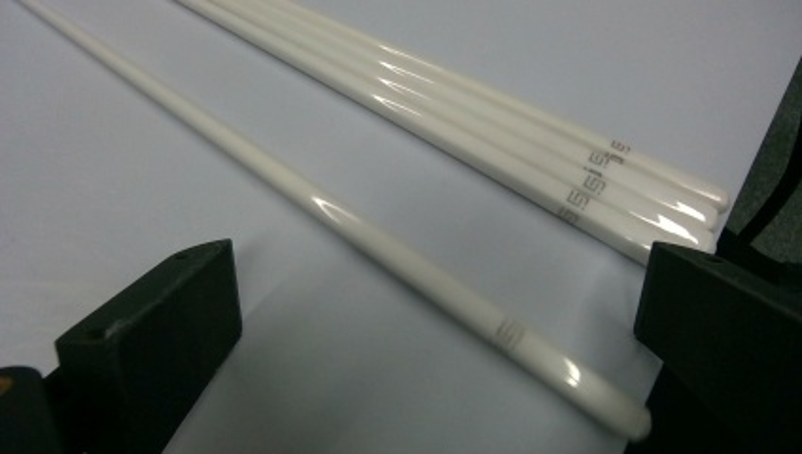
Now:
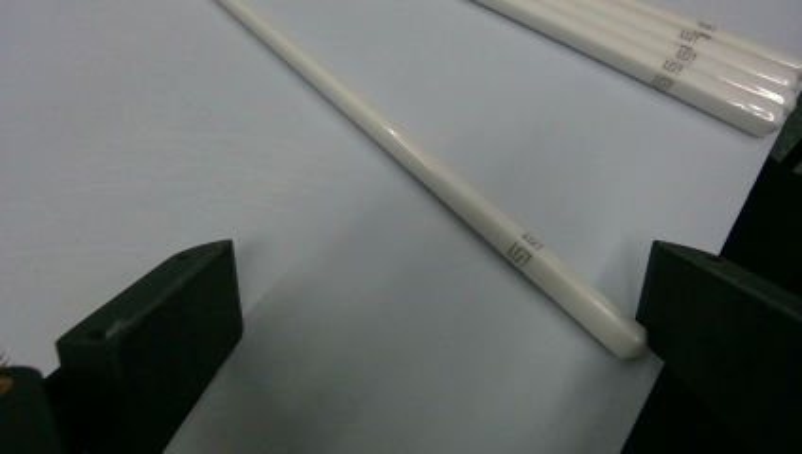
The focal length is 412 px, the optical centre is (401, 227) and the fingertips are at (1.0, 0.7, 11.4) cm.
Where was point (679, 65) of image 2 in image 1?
[586, 197]
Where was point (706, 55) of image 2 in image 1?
[617, 184]
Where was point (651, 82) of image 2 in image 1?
[558, 213]
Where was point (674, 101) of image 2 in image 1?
[583, 235]
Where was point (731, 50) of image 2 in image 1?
[644, 177]
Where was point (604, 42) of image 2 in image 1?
[505, 166]
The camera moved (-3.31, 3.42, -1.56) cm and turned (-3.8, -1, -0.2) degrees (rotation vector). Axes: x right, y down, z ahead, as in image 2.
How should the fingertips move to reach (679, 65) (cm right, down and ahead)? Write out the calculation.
In image 1: (586, 197)
Lens distortion: small
Corrected for the turn = (586, 197) rotated by (3.8, 1, 0.2) degrees = (596, 170)
Shift in y = 170 − 65 = 105 px
Pixels from centre = 170 − 227 = -57 px
Depth = (focal length × move down − pixels from centre × move ahead) / shift = (412 × 3.42 − (-57) × (-1.56)) / 105 = (1409.04 − 88.92) / 105 = 1320.12 / 105 = 12.6 cm
Right of the camera = (x − centre x) × depth / focal length = (679 − 401) × 12.6 / 412 = 8.5 cm
Down from the camera = (y − centre y) × depth / focal length = (65 − 227) × 12.6 / 412 = -5.0 cm
Offset = (right, down, depth) − fingertips = (8.5, -5.0, 12.6) − (1.0, 0.7, 11.4) = (7.5, -5.7, 1.2) cm
Is that point where the fingertips would close? no
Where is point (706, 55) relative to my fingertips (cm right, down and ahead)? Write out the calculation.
In image 1: (617, 184)
Lens distortion: small
Corrected for the turn = (617, 184) rotated by (3.8, 1, 0.2) degrees = (628, 156)
Shift in y = 156 − 55 = 101 px
Pixels from centre = 156 − 227 = -71 px
Depth = (focal length × move down − pixels from centre × move ahead) / shift = (412 × 3.42 − (-71) × (-1.56)) / 101 = (1409.04 − 110.76) / 101 = 1298.28 / 101 = 12.9 cm
Right of the camera ≈ 9.7 cm
Down from the camera ≈ -5.4 cm
Offset = (right, down, depth) − fingertips = (9.7, -5.4, 12.9) − (1.0, 0.7, 11.4) = (8.7, -6.1, 1.5) cm
Is that point where the fingertips would close? no
